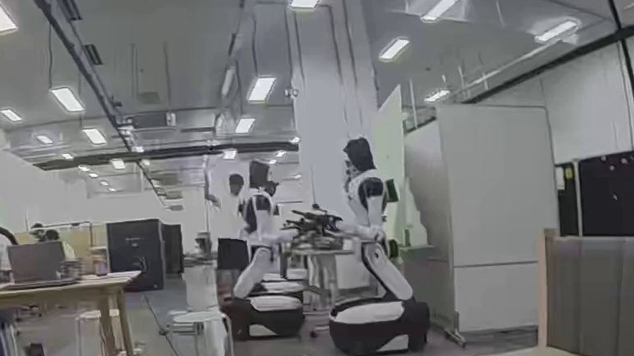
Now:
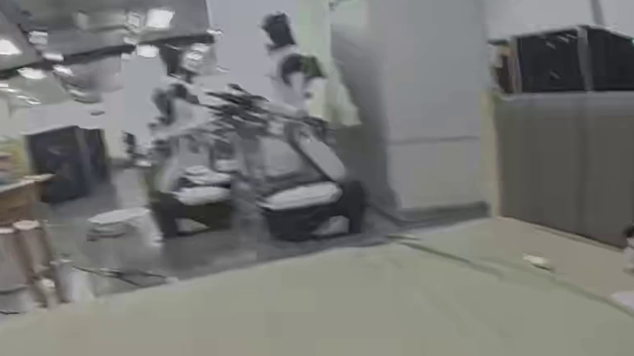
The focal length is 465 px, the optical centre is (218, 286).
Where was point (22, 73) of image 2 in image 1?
[109, 161]
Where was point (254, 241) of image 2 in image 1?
[320, 353]
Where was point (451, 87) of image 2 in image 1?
[516, 213]
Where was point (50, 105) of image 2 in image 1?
[129, 193]
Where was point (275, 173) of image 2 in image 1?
[344, 286]
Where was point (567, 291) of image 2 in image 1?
out of view
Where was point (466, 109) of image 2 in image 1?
[529, 234]
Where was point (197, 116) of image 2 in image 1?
[276, 227]
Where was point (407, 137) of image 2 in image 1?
[472, 261]
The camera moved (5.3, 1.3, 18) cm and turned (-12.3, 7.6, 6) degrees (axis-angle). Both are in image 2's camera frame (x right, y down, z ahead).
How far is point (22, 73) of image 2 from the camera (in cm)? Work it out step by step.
Match in image 1: (109, 161)
Lens distortion: too large to triangulate
Estimated depth ≈ 693.3 cm
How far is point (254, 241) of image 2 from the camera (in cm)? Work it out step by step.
Match in image 1: (320, 353)
Lens distortion: small
Corrected for the turn = (320, 353) rotated by (12.3, -7.6, -6) degrees = (257, 245)
Disparity in y = 245 - 241 = 4 px, too small to triangulate
Estimated depth ≈ 323.6 cm
